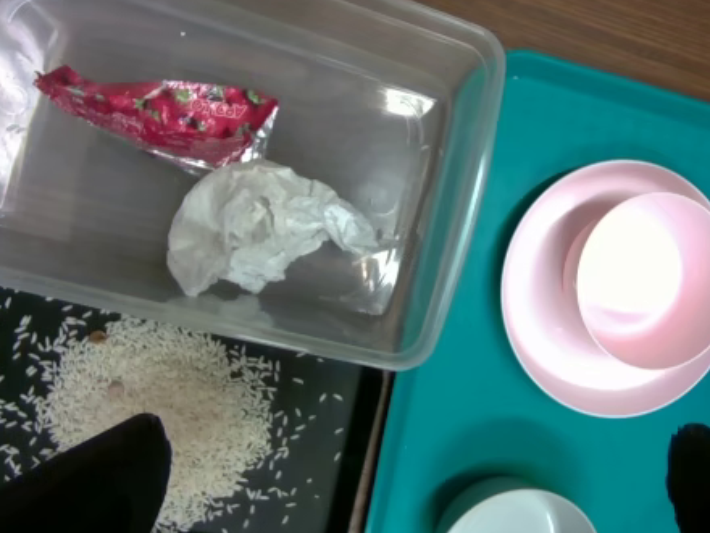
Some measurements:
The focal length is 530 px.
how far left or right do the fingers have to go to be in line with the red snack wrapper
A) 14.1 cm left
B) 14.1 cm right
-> A) 14.1 cm left
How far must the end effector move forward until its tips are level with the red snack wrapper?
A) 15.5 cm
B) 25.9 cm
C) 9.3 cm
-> B) 25.9 cm
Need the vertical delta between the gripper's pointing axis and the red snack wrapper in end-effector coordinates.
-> 0.5 cm up
